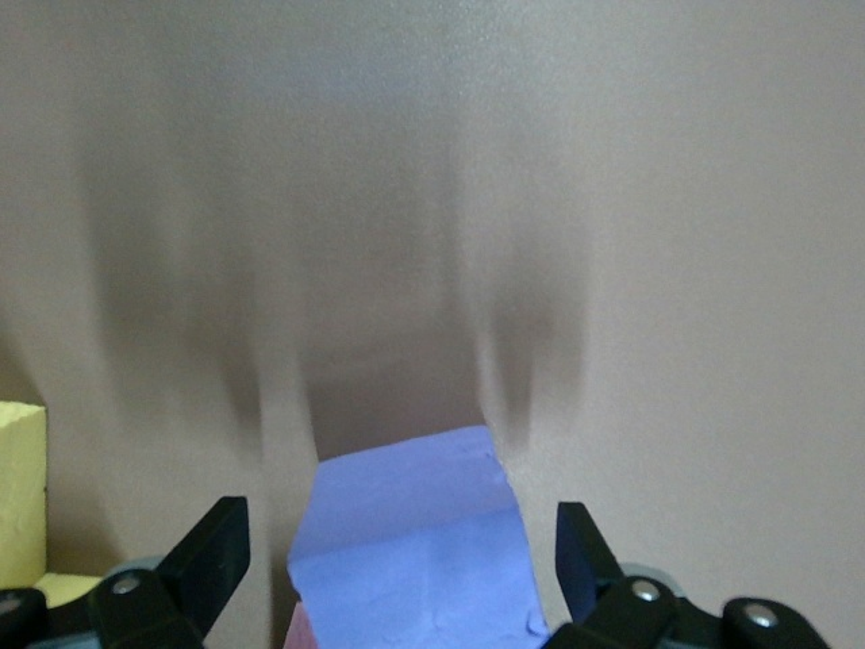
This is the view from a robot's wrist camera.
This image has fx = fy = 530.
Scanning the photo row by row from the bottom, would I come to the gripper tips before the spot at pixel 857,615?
No.
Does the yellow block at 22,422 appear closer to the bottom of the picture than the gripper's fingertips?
No.
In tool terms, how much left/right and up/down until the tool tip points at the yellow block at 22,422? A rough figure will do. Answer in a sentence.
Aligning the claw with the yellow block at 22,422 in the end effector's frame takes 0.12 m left and 0.03 m up.
